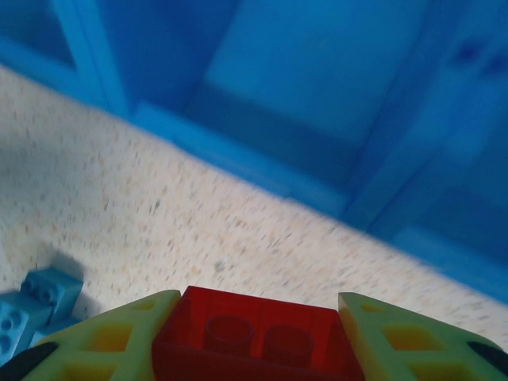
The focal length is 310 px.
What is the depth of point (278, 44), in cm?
22.4
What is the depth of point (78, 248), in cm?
23.2
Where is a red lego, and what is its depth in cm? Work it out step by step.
Pixel: (219, 335)
Opposite edges: (159, 333), (344, 333)
Span in pixels = 344 − 159 = 185 px
Physical span ≈ 4.7 cm
Depth = focal length × physical span / span in pixels = 310 × 4.7 / 185 = 7.9 cm
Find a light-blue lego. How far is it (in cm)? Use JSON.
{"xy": [40, 331], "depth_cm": 20.2}
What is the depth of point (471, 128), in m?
0.098
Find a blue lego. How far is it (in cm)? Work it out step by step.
Pixel: (55, 289)
Opposite edges: (23, 282), (73, 305)
Span in pixels = √((73 − 23)² + (305 − 282)²) = 55 px
Physical span ≈ 3.7 cm
Depth = focal length × physical span / span in pixels = 310 × 3.7 / 55 = 20.9 cm
